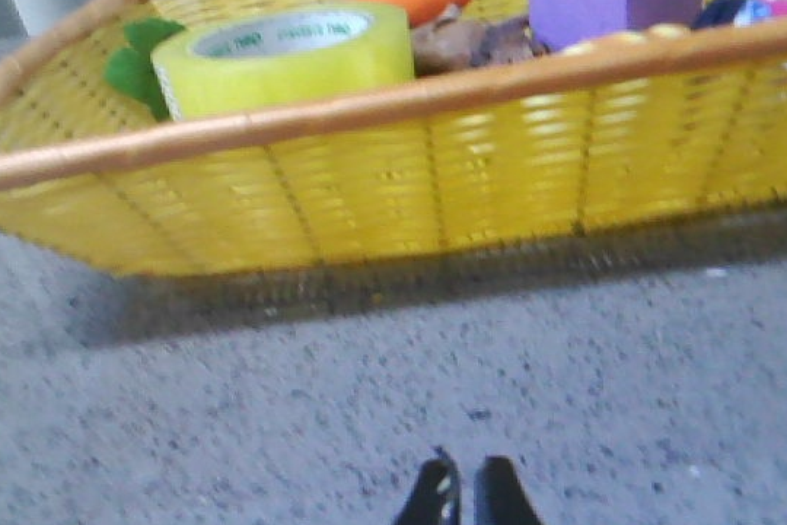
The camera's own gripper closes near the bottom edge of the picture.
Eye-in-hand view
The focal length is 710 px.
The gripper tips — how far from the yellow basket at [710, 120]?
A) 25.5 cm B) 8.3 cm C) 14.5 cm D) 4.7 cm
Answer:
C
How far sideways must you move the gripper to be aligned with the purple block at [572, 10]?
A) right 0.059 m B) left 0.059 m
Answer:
A
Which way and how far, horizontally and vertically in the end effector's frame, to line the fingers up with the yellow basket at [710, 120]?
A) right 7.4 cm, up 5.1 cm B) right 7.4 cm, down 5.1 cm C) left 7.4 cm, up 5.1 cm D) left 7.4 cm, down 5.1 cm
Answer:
A
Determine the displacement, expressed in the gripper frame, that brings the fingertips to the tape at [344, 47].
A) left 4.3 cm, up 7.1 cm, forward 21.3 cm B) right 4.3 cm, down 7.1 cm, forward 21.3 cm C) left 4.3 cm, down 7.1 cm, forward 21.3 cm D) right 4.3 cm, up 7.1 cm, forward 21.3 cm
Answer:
A
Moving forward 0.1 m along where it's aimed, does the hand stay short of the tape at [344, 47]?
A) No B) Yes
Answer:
B
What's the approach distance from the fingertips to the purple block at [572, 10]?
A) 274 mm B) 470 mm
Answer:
A
